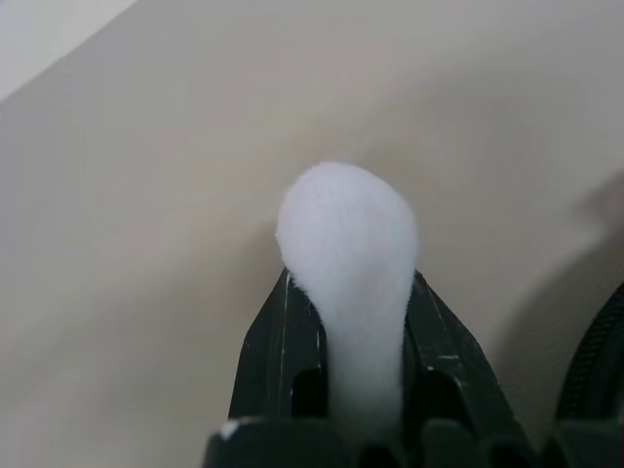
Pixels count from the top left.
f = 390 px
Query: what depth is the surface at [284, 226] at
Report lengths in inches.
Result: Roughly 3.2 inches.
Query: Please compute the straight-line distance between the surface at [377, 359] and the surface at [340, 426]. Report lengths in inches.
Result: Roughly 0.5 inches.
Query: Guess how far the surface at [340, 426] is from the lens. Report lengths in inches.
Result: Roughly 2.5 inches.
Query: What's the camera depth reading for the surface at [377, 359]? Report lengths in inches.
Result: Roughly 2.6 inches.
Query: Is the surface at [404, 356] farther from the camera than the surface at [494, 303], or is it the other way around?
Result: The surface at [494, 303].
